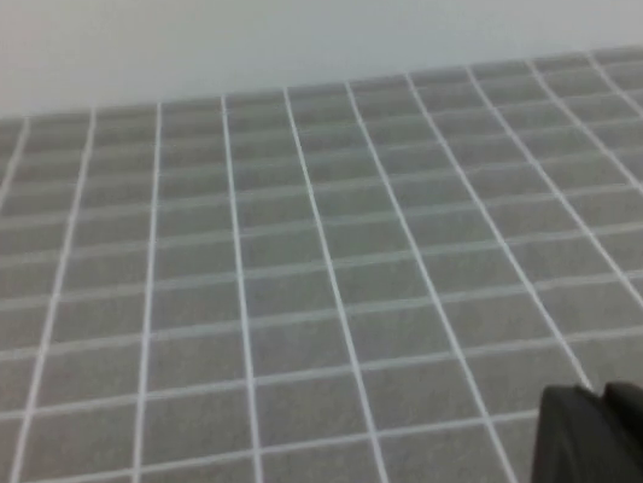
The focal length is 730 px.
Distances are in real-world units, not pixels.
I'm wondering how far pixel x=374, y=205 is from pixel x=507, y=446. 139 millimeters
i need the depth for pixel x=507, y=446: 238 millimeters
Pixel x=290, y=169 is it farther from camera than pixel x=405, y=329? Yes
